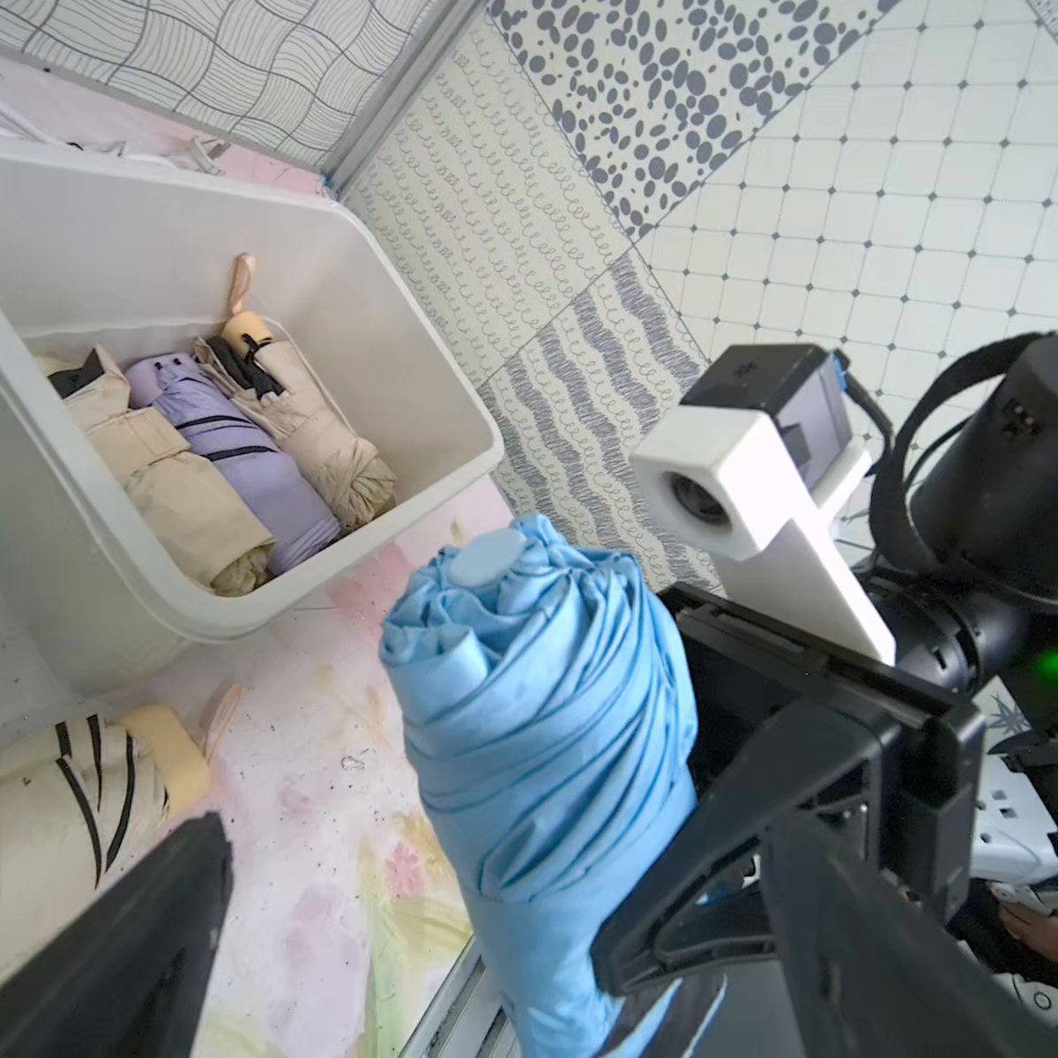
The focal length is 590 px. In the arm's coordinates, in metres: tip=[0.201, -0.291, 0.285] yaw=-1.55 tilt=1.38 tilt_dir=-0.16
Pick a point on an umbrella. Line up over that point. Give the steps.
Umbrella: at (540, 733)
Spot straight below the gripper: below the picture
Error right in the picture ~ 0.009 m
Error up in the picture ~ 0.022 m
Picture right, in the arm's axes = (cos(yaw), sin(yaw)) = (cos(-1.55), sin(-1.55)) = (0.021, -1.000)
Picture up, in the arm's axes = (-sin(yaw), cos(yaw)) = (1.000, 0.021)
Move = error right * picture right + error up * picture up = 0.009 * (0.021, -1.000) + 0.022 * (1.000, 0.021) = (0.022, -0.009) m
New position = tip + move = (0.201, -0.291) + (0.022, -0.009) = (0.223, -0.300) m
Distance to move = sqrt(0.022**2 + (-0.009)**2) = 0.024 m
Lined up to begin with (within 0.02 m)? 0.024 >= 0.02, so no
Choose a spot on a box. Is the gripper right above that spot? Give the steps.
Box: at (102, 249)
Spot straight below the gripper: below the picture
Error right in the picture ~ -0.141 m
Error up in the picture ~ 0.276 m
Picture right, in the arm's axes = (cos(yaw), sin(yaw)) = (cos(-1.55), sin(-1.55)) = (0.021, -1.000)
Picture up, in the arm's axes = (-sin(yaw), cos(yaw)) = (1.000, 0.021)
Move = error right * picture right + error up * picture up = -0.141 * (0.021, -1.000) + 0.276 * (1.000, 0.021) = (0.273, 0.147) m
New position = tip + move = (0.201, -0.291) + (0.273, 0.147) = (0.474, -0.144) m
Distance to move = sqrt(0.273**2 + 0.147**2) = 0.310 m
Lined up (within 0.02 m)? 0.310 >= 0.02, so no
